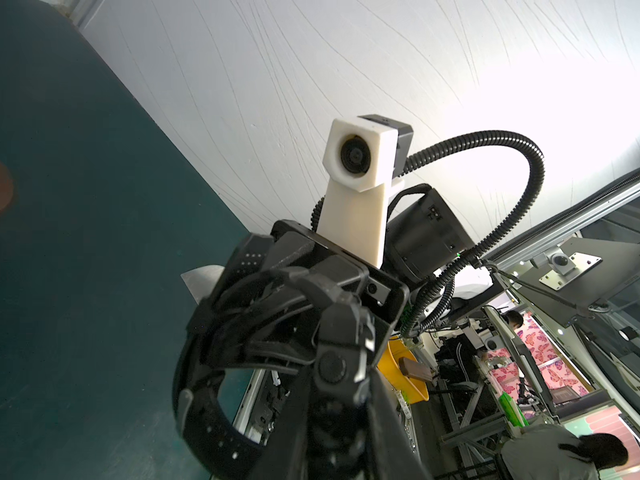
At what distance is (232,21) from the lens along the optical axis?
544 mm

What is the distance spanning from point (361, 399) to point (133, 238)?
44.1 centimetres

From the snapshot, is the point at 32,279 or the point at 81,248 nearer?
the point at 32,279

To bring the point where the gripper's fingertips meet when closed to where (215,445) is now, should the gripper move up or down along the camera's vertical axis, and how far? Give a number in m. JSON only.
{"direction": "down", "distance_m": 0.026}

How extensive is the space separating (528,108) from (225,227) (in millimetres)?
683

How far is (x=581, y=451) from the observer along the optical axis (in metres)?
1.404

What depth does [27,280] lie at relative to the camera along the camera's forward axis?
28.9 cm

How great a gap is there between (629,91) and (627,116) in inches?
1.75

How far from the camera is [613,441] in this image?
4.430 feet

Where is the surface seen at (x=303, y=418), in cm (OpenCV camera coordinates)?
(-0.4, 4.5, 7.4)

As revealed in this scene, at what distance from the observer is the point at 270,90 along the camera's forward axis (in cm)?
58.7

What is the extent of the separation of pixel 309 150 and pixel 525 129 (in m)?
0.473

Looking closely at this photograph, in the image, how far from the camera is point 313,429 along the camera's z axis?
0.072 m

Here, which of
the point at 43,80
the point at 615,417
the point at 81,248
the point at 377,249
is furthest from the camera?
the point at 615,417

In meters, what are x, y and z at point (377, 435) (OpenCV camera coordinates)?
(0.014, 0.045, 0.067)

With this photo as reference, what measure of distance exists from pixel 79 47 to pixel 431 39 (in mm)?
675

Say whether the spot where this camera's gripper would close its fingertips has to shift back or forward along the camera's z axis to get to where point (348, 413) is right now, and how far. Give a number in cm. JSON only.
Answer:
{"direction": "back", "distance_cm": 2.5}

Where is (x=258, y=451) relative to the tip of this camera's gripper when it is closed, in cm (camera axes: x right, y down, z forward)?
(-2.8, 2.7, 0.8)

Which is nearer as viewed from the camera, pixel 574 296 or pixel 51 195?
pixel 51 195

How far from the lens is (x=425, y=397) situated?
782mm

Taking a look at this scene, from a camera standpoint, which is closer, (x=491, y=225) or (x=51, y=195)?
(x=51, y=195)

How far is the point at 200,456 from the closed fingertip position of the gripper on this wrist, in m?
0.058

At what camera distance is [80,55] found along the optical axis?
1.675 feet

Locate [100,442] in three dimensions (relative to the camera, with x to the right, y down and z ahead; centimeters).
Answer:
(-20.5, 17.8, 27.1)

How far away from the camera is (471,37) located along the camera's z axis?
1.650 ft

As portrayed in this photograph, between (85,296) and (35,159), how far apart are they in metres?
0.181

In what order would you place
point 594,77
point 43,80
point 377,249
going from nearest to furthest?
1. point 377,249
2. point 43,80
3. point 594,77
